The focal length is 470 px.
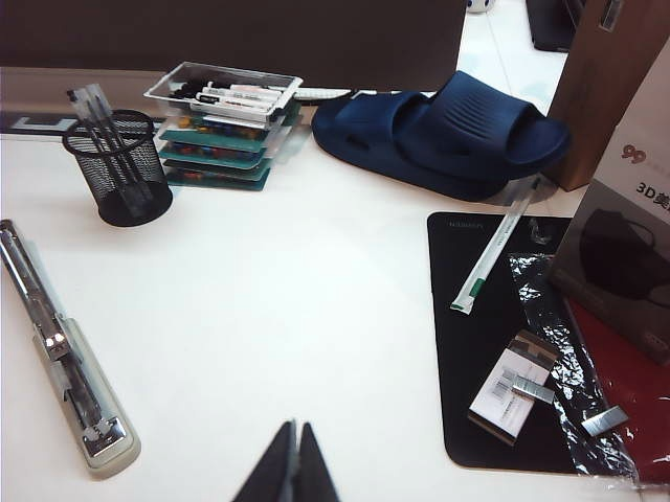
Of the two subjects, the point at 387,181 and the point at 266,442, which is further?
the point at 387,181

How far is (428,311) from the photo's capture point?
17.89 inches

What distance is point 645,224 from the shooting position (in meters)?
0.359

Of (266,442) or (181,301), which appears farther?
(181,301)

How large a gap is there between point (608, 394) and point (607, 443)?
4.3 cm

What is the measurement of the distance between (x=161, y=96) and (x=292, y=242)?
0.840 ft

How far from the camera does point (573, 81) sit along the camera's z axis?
532 millimetres

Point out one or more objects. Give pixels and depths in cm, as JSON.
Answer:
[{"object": "black mat", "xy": [503, 346], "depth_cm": 42.1}]

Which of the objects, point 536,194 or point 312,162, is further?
point 312,162

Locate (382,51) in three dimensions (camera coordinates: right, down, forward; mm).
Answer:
(59, -283, 682)

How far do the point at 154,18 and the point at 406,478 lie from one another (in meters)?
0.665

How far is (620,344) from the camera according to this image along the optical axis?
416 millimetres

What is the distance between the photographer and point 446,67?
2.269 feet

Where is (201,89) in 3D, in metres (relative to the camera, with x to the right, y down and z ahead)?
(-0.180, -0.207, 0.617)

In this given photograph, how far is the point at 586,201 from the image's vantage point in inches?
15.55

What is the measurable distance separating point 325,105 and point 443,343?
0.397 m

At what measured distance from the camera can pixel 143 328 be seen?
1.448 feet

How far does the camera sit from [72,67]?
2.382ft
